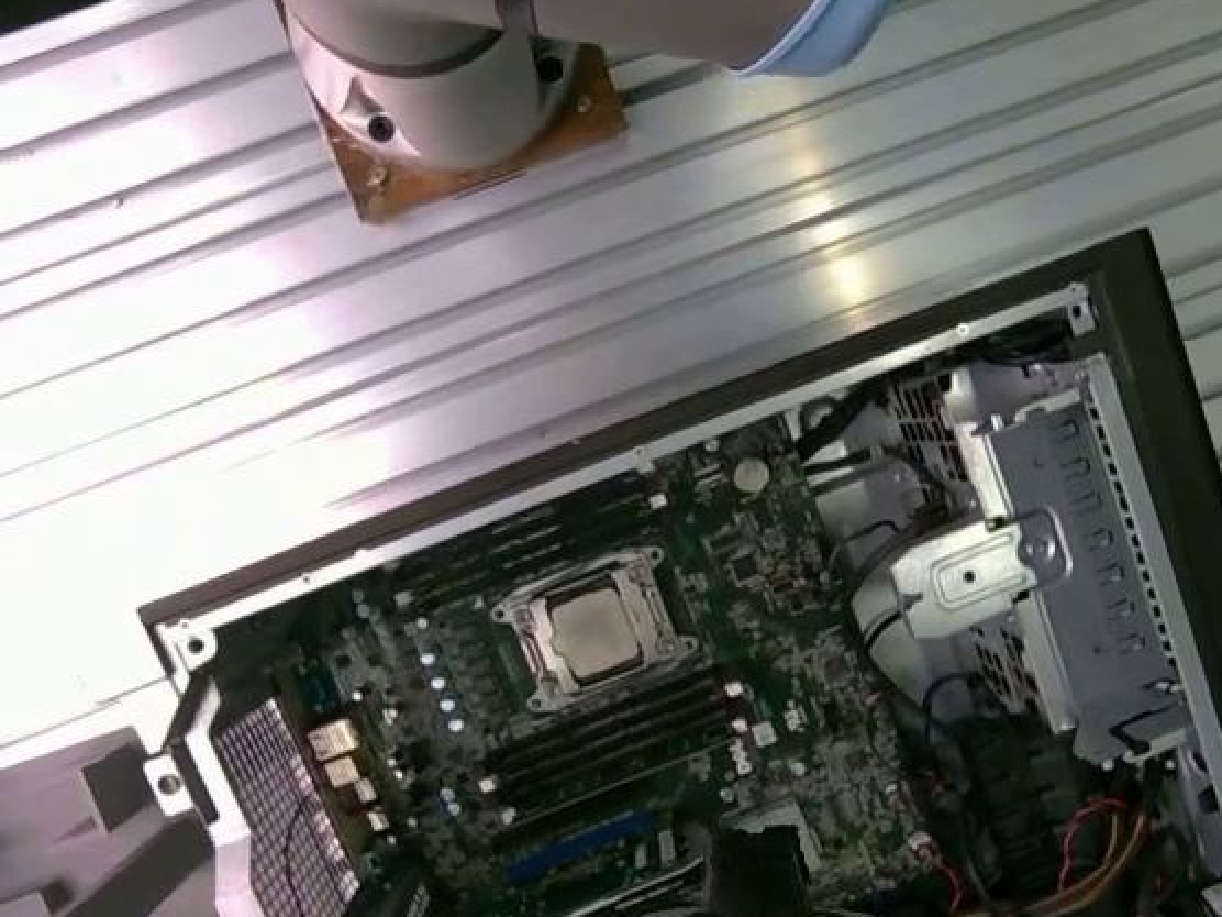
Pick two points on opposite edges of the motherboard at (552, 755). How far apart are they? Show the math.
Actual size ≈ 29.7 cm
Endpoints: (370, 824), (860, 641)
Apparent size = √((860 - 370)² + (824 - 641)²) = 523 px
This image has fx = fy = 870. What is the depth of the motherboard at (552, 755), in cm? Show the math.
Distance from the camera = focal length × actual size / apparent size = 870 × 29.7 / 523 = 49.4 cm
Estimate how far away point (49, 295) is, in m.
0.48
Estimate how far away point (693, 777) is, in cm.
51.4
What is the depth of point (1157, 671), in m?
0.44
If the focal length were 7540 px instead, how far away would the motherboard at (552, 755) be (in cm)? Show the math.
Distance from the camera = focal length × actual size / apparent size = 7540 × 29.7 / 523 = 428.2 cm
